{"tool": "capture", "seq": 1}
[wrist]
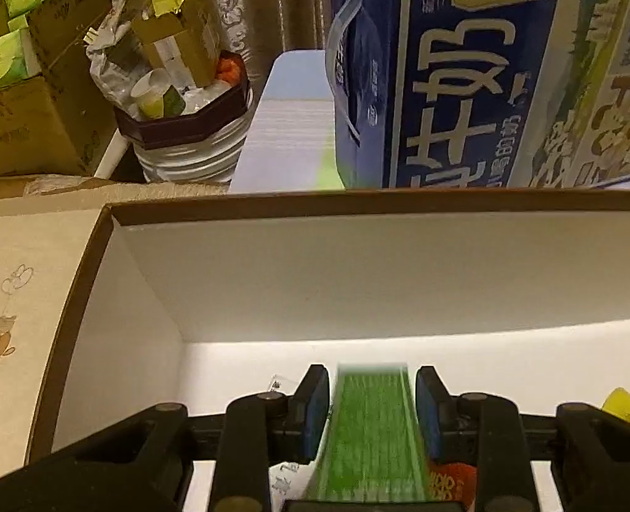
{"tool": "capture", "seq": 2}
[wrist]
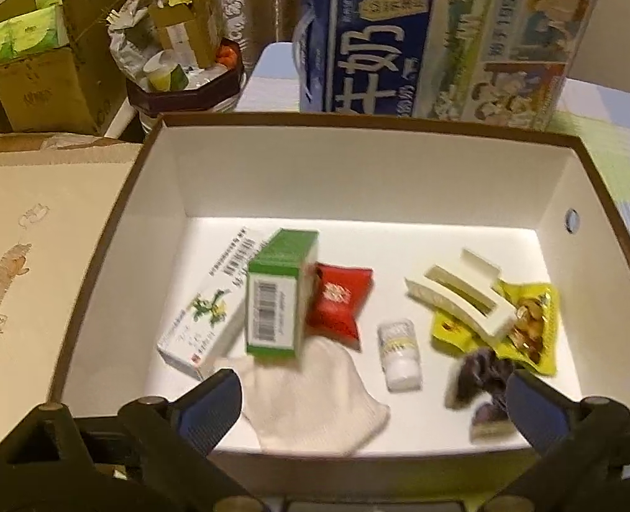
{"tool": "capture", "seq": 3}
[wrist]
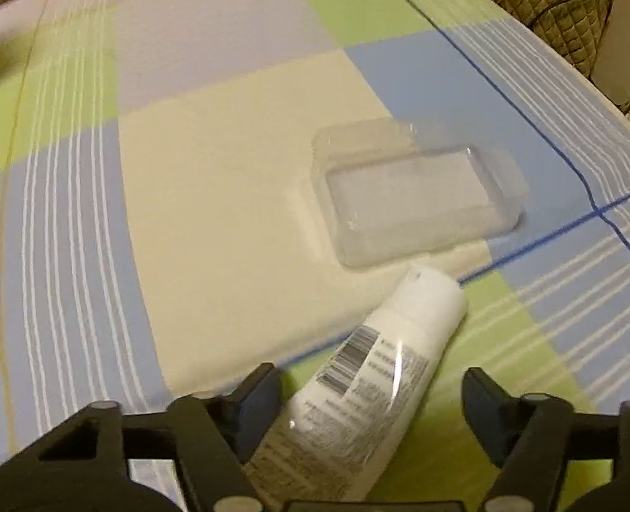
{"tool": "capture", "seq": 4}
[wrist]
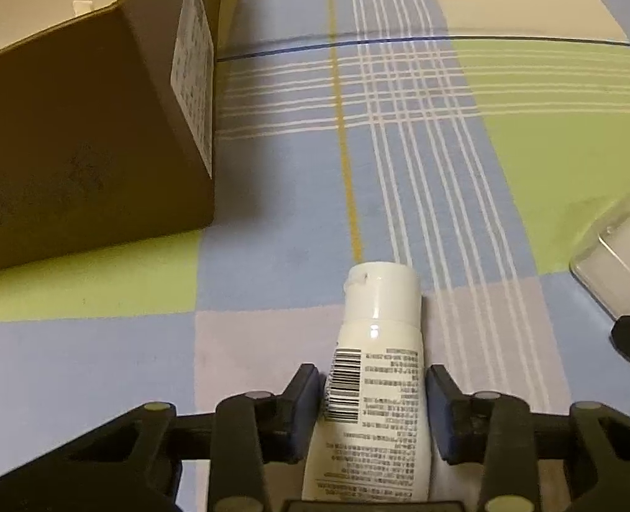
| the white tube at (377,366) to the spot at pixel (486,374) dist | 5cm |
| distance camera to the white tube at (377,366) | 14cm |
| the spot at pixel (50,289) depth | 20cm |
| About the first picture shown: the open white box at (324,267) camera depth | 21cm |
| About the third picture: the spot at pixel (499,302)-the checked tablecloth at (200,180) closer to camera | The spot at pixel (499,302) |
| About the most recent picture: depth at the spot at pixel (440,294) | 18cm |
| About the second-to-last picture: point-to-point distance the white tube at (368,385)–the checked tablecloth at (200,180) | 13cm |
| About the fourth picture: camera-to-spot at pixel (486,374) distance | 16cm |
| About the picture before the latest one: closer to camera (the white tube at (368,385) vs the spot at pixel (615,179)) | The white tube at (368,385) |
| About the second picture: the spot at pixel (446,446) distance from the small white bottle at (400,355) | 7cm |
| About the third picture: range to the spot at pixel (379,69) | 26cm |
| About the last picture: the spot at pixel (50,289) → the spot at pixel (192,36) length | 14cm |
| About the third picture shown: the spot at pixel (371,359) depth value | 14cm |
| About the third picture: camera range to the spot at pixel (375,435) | 13cm |
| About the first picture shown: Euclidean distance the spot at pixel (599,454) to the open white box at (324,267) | 16cm |
